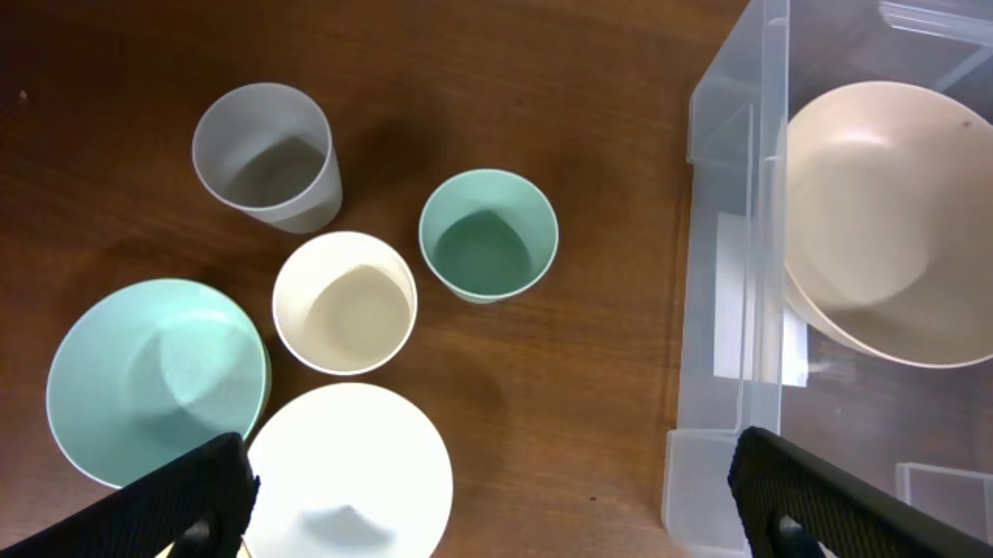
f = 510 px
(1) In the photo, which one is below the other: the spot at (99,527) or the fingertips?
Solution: the spot at (99,527)
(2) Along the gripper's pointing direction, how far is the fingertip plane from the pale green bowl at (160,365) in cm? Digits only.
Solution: 20.0
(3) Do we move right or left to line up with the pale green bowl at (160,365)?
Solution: left
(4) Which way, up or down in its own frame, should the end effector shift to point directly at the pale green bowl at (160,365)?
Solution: down
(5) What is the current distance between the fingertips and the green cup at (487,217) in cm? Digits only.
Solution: 26.9
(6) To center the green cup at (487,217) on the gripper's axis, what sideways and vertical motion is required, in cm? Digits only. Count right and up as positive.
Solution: [-0.7, -4.4]
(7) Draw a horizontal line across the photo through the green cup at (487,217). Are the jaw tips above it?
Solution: no
